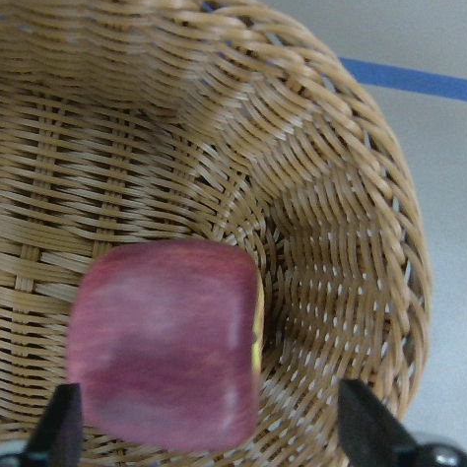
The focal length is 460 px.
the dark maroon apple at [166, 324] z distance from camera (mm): 158
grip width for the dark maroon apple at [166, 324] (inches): 2.8
